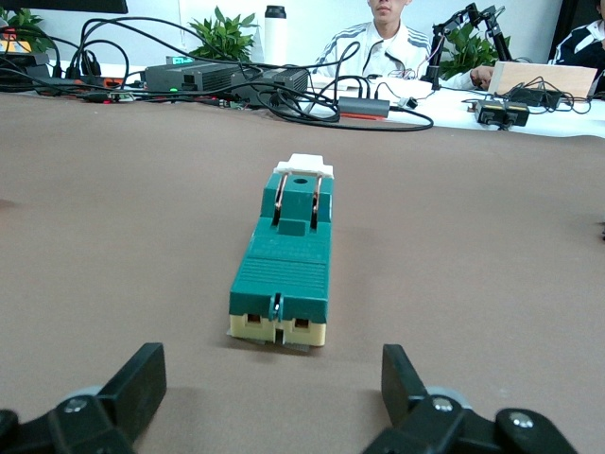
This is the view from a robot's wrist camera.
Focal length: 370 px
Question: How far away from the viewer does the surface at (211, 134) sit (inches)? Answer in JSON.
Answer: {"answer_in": 19.3}

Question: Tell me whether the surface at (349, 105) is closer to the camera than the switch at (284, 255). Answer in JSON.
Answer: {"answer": false}

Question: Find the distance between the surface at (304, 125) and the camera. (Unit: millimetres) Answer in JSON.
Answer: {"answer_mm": 570}

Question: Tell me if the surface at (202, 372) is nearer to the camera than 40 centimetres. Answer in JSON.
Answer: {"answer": true}

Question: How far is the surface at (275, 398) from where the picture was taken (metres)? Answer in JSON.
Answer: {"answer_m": 0.145}

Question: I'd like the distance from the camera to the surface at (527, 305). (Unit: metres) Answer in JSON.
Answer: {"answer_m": 0.204}

